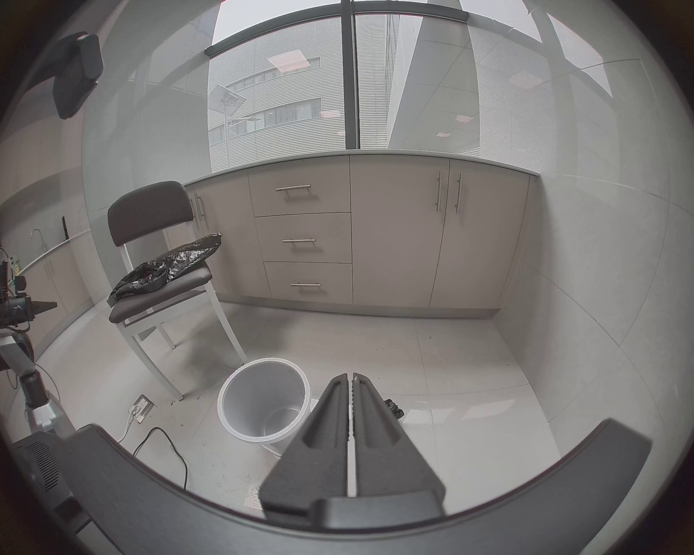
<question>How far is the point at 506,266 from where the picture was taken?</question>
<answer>Approximately 706 mm.</answer>
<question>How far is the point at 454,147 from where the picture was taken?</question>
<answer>Approximately 872 mm.</answer>
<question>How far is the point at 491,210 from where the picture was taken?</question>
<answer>Approximately 617 mm.</answer>
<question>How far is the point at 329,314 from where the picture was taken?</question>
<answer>Approximately 1041 mm.</answer>
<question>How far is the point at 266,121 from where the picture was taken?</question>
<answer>Approximately 964 mm.</answer>
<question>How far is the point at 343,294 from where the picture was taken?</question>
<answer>Approximately 911 mm.</answer>
